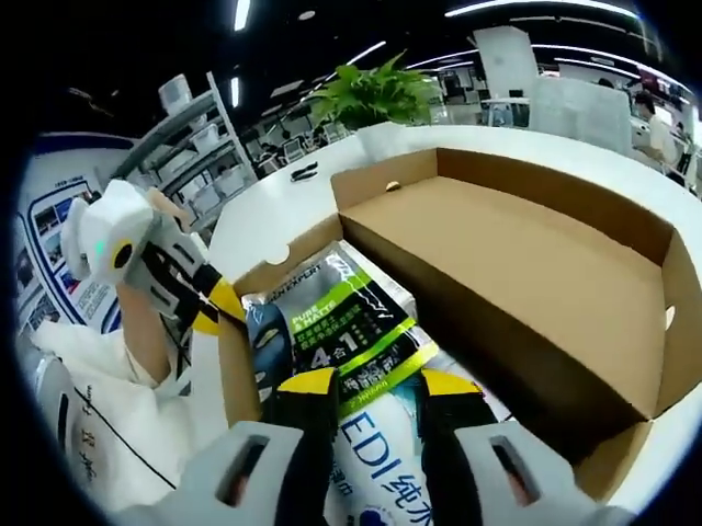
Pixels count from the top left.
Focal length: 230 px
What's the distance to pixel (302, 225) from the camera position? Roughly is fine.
19 in
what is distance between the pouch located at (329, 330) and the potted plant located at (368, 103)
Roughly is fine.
23 in
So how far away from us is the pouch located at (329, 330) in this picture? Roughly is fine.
6 in
